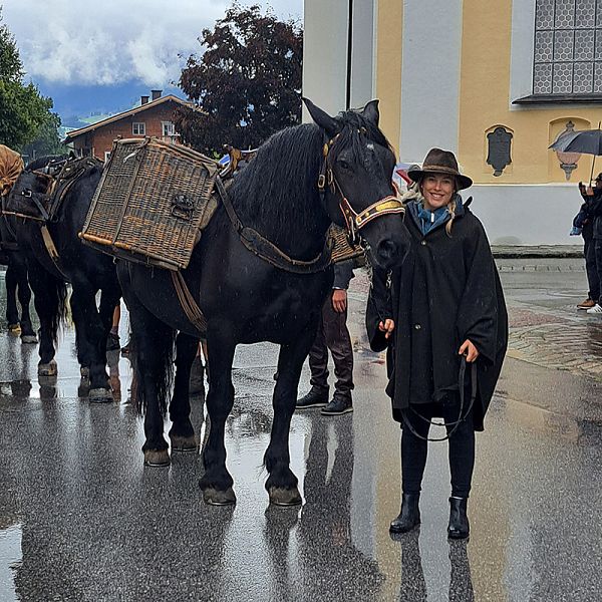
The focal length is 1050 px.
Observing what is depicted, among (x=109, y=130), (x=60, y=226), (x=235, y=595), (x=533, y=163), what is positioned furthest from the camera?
(x=109, y=130)

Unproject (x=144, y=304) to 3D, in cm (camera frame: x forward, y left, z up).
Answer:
(650, 96, -2)

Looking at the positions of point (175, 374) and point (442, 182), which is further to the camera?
point (175, 374)

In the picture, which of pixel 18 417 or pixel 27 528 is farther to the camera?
pixel 18 417

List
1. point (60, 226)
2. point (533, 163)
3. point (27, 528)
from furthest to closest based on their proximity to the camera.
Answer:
point (533, 163) > point (60, 226) > point (27, 528)

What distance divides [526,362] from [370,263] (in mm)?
5759

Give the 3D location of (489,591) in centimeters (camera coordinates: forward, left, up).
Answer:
(458, -82, -126)

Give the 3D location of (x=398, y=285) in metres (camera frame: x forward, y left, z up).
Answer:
(5.20, -0.48, 0.08)

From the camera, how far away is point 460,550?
199 inches

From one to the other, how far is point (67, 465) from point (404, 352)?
8.25 ft

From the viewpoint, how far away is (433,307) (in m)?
5.10

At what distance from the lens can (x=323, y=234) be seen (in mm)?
5547

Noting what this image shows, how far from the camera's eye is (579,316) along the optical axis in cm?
1360

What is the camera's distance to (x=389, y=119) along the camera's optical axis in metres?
24.6

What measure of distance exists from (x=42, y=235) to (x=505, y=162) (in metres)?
16.8

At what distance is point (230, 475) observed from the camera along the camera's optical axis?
20.0 feet

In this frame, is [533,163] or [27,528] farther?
[533,163]

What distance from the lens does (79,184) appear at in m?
8.78

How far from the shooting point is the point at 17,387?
9023 mm

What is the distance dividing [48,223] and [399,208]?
474 cm

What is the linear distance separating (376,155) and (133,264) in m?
2.05

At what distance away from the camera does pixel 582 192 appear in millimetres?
14117

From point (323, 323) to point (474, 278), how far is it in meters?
3.40
